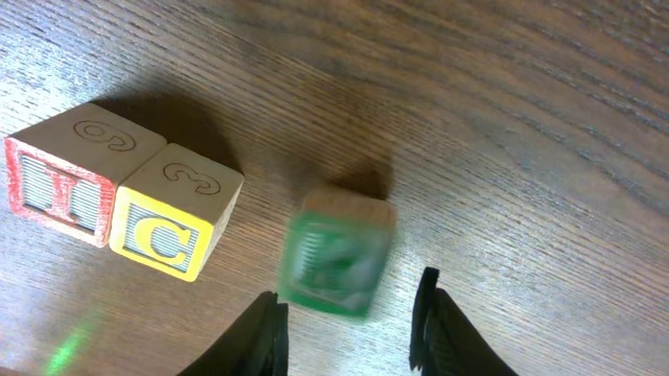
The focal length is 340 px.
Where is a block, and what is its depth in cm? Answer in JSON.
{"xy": [75, 155], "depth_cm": 9.6}
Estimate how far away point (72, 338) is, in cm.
20.2
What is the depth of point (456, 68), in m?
0.098
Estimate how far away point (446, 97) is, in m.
0.103
